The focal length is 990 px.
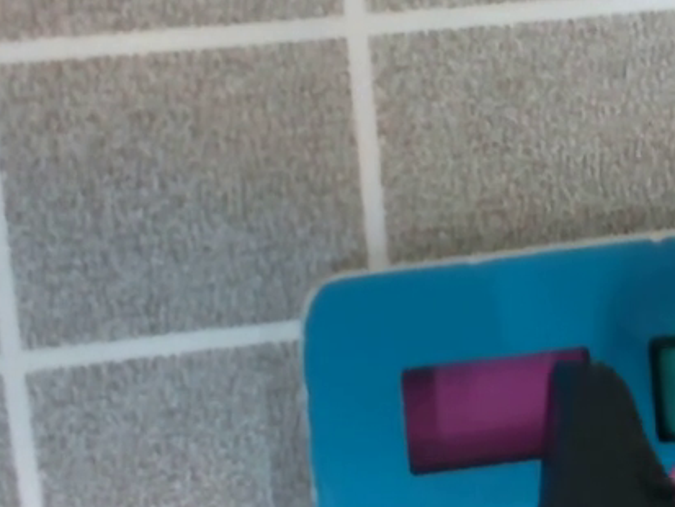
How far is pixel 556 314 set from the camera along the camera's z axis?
0.12 meters

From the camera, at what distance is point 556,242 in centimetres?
12.8

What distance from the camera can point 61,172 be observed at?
12.6 cm

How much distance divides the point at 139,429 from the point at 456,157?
53mm

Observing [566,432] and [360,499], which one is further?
[360,499]

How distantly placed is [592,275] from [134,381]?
0.196 feet

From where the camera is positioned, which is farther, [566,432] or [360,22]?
[360,22]

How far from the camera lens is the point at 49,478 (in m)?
0.13

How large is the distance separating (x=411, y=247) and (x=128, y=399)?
0.134 feet

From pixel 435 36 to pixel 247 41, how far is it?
0.078 ft

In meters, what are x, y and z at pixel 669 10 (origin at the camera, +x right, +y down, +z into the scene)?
(0.043, -0.031, 0.126)

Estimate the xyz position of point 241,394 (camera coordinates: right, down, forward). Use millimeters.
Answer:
(-12, 18, 130)

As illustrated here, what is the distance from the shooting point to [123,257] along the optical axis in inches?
5.03

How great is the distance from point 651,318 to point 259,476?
0.05 m

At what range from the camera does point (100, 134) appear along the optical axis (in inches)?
4.96

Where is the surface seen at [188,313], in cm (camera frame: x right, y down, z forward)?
(-1.9, 0.8, 12.8)

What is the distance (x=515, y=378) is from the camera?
127mm

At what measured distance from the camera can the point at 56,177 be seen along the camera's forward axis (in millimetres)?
127

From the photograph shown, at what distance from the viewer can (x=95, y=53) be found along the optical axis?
12.5cm

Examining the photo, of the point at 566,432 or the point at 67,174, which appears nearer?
the point at 566,432
